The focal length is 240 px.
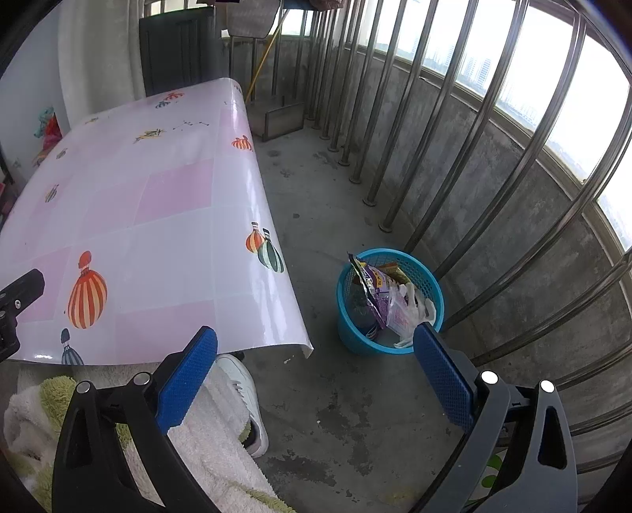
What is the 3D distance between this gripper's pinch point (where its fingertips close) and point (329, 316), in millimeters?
576

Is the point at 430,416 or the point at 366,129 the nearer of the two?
the point at 430,416

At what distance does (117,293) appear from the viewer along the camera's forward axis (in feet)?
0.55

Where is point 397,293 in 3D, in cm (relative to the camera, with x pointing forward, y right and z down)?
(49.2, 17.8, 7.3)

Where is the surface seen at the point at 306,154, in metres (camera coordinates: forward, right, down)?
(1.178, -0.040, -0.541)

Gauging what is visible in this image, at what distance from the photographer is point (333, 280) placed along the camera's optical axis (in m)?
0.76

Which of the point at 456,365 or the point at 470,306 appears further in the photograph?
the point at 470,306

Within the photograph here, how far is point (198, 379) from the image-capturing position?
8.4 centimetres

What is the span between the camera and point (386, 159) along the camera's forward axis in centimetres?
84.0

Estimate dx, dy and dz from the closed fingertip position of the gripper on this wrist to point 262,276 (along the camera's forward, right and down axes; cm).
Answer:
(7.2, -4.5, -2.2)

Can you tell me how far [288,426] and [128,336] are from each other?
0.50 metres

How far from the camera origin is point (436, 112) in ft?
1.78

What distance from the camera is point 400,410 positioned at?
54.0 cm

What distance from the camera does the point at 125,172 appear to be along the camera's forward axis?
0.26 metres

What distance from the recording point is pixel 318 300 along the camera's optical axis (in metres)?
0.71

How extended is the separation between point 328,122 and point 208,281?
135.8cm

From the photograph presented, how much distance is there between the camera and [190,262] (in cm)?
19.6

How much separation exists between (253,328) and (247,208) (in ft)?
0.42

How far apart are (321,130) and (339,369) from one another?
4.424 feet

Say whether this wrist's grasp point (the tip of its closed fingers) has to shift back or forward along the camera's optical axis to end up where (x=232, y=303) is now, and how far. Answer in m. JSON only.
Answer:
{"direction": "forward", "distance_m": 0.052}

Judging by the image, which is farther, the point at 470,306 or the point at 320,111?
the point at 320,111

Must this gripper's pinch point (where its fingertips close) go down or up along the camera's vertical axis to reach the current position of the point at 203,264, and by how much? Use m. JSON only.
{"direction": "up", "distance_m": 0.032}

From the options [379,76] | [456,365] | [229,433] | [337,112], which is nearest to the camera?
[456,365]

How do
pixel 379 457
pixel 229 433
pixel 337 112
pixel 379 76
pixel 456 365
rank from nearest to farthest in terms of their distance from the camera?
pixel 456 365 → pixel 229 433 → pixel 379 457 → pixel 379 76 → pixel 337 112

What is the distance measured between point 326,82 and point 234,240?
138.9cm

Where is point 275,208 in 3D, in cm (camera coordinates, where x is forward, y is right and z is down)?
(91.5, -14.7, -19.4)

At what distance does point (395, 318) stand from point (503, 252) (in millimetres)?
418
